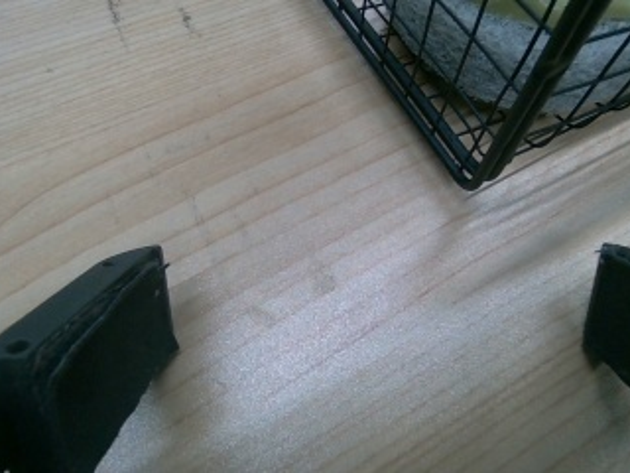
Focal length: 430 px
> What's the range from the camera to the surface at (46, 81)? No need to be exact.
Around 13cm.
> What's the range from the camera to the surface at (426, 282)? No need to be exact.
Around 10cm.
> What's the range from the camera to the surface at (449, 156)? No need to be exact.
Around 11cm.
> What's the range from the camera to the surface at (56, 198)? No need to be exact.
Around 12cm.
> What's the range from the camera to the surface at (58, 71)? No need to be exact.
Around 14cm.
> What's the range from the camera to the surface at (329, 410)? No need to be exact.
Around 9cm.
